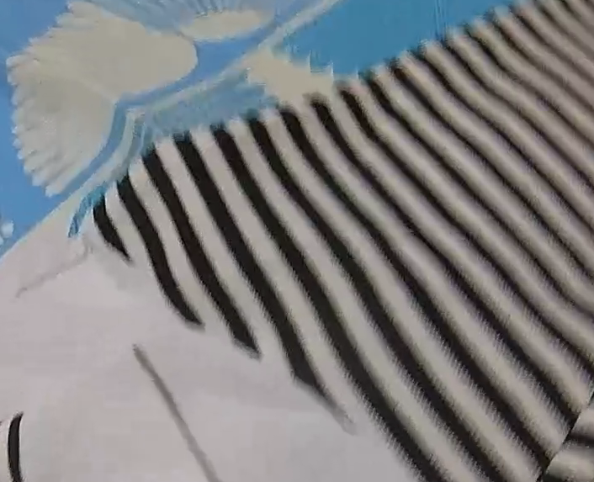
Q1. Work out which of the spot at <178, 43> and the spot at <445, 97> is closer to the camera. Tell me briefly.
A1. Should be the spot at <445, 97>.

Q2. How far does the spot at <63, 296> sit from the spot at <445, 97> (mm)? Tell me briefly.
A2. I get 194 mm.

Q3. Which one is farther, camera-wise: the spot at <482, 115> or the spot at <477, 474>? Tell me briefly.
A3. The spot at <482, 115>, by depth.

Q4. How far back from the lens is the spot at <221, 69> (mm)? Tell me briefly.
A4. That's 331 mm.

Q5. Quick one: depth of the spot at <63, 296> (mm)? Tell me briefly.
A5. Maybe 256 mm.

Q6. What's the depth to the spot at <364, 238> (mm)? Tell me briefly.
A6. About 242 mm from the camera.

